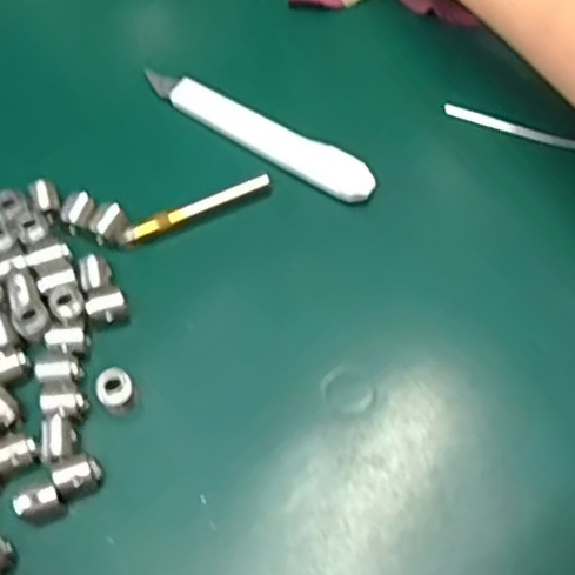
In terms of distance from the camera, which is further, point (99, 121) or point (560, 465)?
point (99, 121)

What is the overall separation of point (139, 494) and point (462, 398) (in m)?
0.152

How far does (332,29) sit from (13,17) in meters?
0.214

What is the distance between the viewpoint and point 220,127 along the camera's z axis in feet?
1.446

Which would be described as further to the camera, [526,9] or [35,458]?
[526,9]

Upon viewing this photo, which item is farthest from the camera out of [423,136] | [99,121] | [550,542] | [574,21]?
[99,121]

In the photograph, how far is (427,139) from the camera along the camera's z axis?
0.433 meters

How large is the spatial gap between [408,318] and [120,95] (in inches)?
8.95

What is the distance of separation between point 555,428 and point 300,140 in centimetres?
19.5

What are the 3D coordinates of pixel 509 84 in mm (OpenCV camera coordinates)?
(126, -114, 453)

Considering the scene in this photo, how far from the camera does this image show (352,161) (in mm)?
419

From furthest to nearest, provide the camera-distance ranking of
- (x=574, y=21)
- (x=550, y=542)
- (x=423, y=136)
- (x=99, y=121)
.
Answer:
(x=99, y=121) → (x=423, y=136) → (x=574, y=21) → (x=550, y=542)

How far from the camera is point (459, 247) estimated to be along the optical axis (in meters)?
0.407

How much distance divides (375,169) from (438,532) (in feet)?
0.618

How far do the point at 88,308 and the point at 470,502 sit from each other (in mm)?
196

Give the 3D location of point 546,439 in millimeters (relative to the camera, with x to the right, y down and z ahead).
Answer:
(118, 69, 355)

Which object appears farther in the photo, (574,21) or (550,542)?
(574,21)

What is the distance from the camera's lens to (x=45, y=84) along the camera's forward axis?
0.514 metres

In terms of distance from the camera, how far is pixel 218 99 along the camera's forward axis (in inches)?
17.46

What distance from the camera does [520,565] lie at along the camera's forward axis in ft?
1.068

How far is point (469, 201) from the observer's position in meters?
0.418

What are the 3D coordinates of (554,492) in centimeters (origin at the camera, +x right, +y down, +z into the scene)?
(11.7, 9.0, 34.1)

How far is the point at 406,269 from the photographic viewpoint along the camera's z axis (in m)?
0.402
